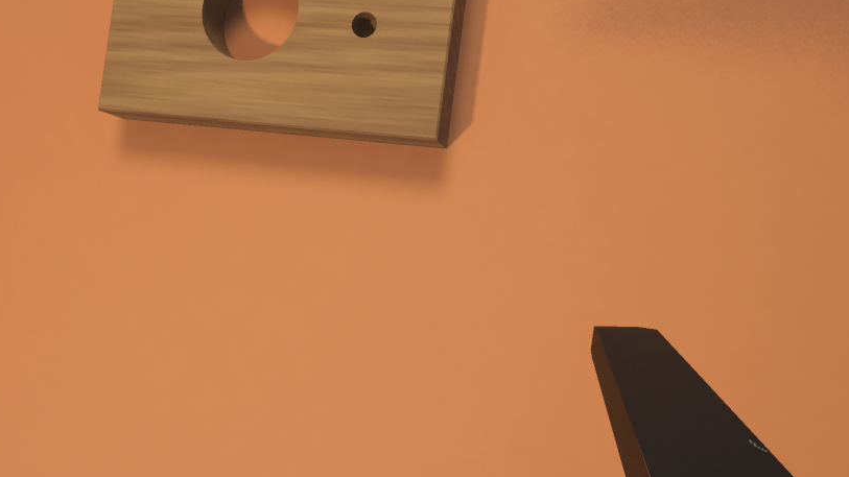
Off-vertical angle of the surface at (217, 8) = 0 deg
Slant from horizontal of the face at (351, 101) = 0 deg
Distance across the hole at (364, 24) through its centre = 0.7 cm
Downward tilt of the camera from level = 76 deg
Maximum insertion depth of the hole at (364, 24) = 0.6 cm
